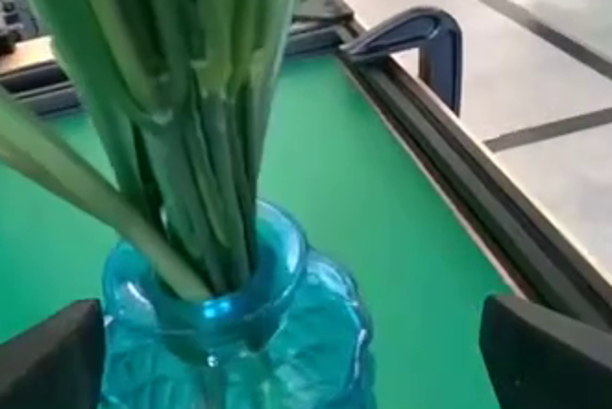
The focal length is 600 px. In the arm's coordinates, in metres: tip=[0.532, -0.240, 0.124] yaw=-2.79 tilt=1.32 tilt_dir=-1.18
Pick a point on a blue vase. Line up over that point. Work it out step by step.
Blue vase: pixel (232, 398)
Going straight down, the gripper lands at: (288, 331)
Offset right in the picture ~ -0.012 m
Offset up in the picture ~ -0.009 m
Picture right, in the arm's axes = (cos(yaw), sin(yaw)) = (cos(-2.79), sin(-2.79)) = (-0.939, -0.344)
Picture up, in the arm's axes = (-sin(yaw), cos(yaw)) = (0.344, -0.939)
Move = offset right * picture right + offset up * picture up = -0.012 * (-0.939, -0.344) + (-0.009) * (0.344, -0.939) = (0.008, 0.013) m
New position = tip + move = (0.532, -0.240) + (0.008, 0.013) = (0.540, -0.227) m
Distance to move = sqrt(0.008**2 + 0.013**2) = 0.015 m
Lined up before moving (within 0.02 m)? 0.015 < 0.02, so yes
